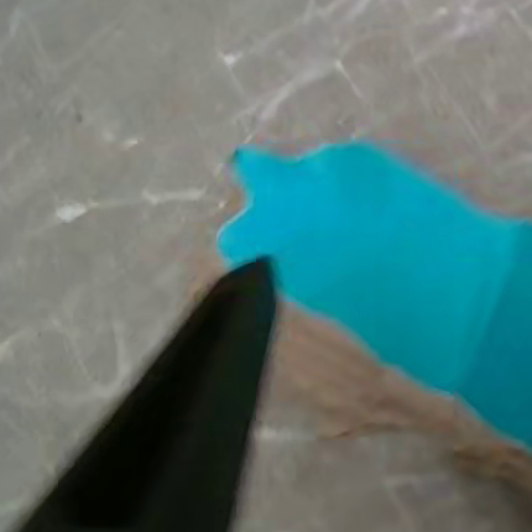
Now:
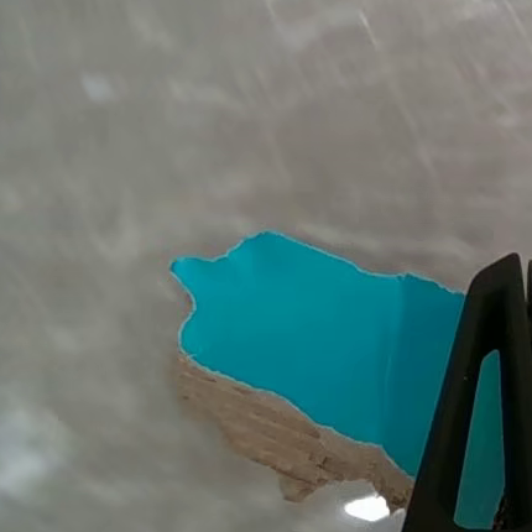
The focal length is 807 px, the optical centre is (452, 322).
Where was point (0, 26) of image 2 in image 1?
out of view
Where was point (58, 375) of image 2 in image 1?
out of view
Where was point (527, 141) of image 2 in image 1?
out of view
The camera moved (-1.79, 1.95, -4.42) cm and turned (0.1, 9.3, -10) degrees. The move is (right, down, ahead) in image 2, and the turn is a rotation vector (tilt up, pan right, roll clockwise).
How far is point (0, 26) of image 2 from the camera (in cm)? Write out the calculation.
In image 1: out of view, so can't triangulate
Depth by eye ≈ 21.6 cm
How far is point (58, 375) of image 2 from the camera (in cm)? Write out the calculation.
In image 1: out of view, so can't triangulate
Depth by eye ≈ 20.1 cm
